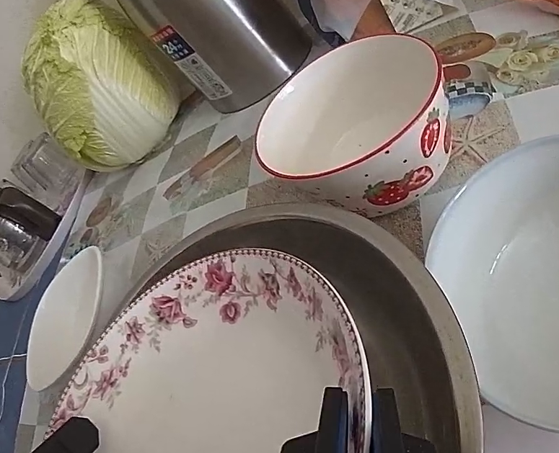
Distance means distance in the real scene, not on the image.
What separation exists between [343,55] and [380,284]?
169 mm

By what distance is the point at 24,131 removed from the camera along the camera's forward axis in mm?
671

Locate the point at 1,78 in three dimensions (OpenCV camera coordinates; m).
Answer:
(-0.451, -0.248, 0.582)

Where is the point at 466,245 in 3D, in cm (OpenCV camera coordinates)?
(7.1, 0.6, 15.9)

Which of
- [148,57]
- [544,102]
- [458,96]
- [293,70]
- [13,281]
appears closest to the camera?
[544,102]

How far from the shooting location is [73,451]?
16.6cm

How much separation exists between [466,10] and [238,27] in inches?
7.86

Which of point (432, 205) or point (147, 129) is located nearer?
point (432, 205)

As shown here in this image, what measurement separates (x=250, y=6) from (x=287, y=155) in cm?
20.0

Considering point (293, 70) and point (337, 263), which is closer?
point (337, 263)

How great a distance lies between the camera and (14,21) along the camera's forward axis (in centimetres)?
50.3

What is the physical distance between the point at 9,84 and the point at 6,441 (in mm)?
518

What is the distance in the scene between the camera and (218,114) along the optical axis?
46.7 cm

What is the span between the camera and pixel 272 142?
260 mm

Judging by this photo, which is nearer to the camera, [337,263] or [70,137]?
[337,263]

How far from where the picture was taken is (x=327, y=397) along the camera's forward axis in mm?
105

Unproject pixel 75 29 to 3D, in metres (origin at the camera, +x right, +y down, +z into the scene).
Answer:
(-0.210, -0.200, 0.380)

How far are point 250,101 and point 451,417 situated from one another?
0.370 m

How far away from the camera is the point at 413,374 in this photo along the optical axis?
0.440 feet

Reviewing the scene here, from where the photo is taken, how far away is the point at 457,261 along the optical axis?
156mm

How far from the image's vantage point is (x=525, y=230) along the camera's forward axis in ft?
0.531

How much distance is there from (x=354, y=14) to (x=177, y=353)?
0.916ft

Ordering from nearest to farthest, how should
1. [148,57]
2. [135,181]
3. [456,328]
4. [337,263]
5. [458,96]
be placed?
[456,328] < [337,263] < [458,96] < [148,57] < [135,181]
